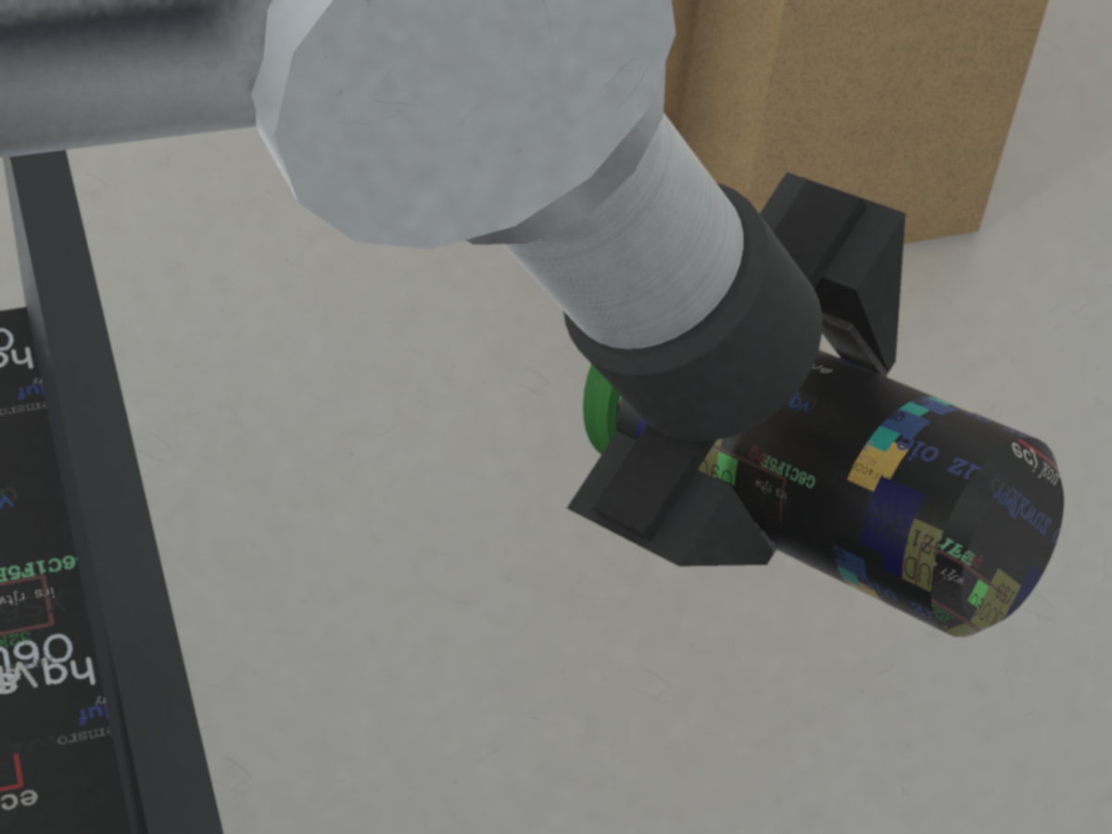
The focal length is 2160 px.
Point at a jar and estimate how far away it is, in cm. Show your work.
Location: (886, 491)
Opposite edges: (841, 581), (932, 396)
Apparent size = √((932 - 841)² + (581 - 396)²) = 206 px
Real size ≈ 6.1 cm
Distance = focal length · real size / apparent size = 2160 · 6.1 / 206 = 64.0 cm
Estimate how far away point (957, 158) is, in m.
2.094
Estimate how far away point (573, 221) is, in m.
0.512
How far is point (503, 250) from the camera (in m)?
2.122
